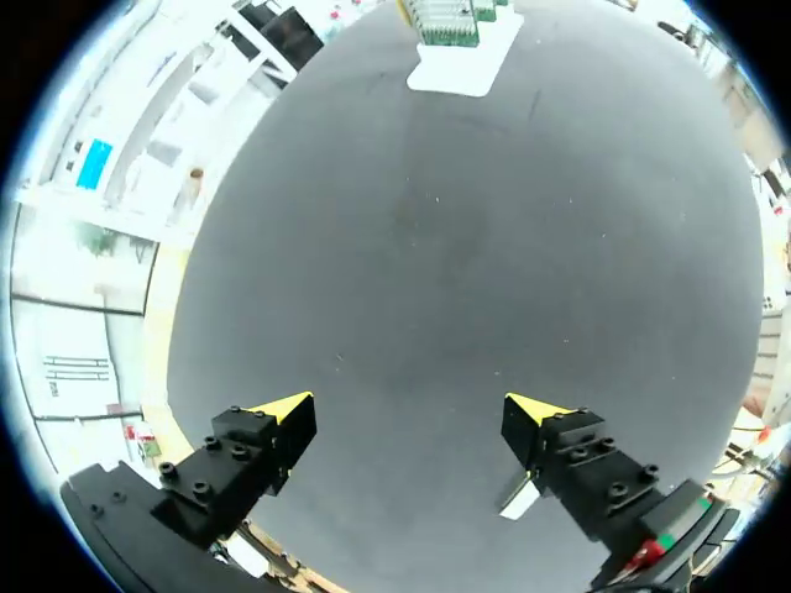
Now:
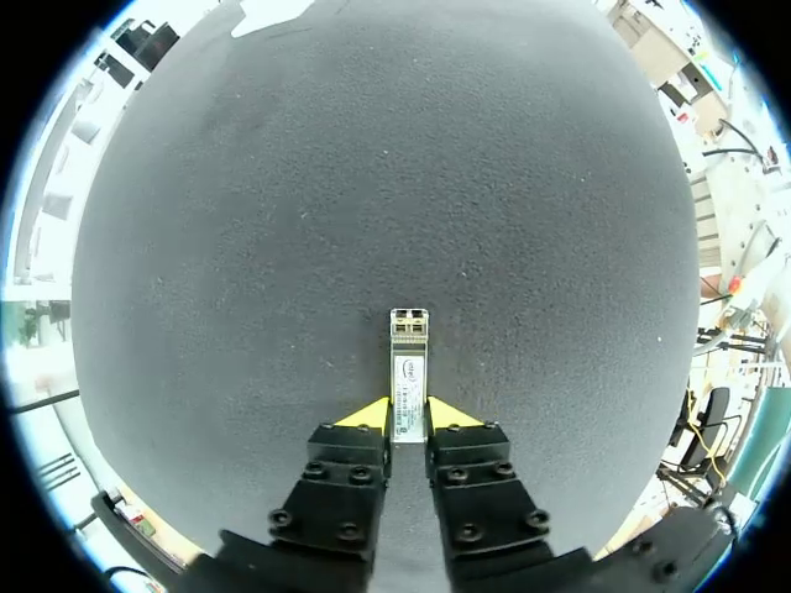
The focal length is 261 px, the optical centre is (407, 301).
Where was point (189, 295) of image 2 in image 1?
[377, 387]
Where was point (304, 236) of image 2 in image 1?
[494, 388]
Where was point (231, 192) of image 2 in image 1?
[436, 321]
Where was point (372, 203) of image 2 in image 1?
[545, 380]
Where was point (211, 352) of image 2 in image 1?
[388, 433]
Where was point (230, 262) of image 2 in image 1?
[427, 382]
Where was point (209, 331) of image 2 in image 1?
[391, 420]
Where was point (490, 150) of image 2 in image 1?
[626, 352]
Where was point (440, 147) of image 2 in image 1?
[599, 346]
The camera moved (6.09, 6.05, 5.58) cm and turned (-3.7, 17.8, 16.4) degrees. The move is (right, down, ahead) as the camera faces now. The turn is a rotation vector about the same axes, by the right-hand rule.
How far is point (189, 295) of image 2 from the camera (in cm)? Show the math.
Same point in image 1: (377, 387)
Lens distortion: too large to triangulate
Depth ≈ 10.2 cm
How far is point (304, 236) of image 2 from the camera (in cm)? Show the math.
Same point in image 1: (494, 388)
Lens distortion: too large to triangulate
Depth ≈ 10.3 cm
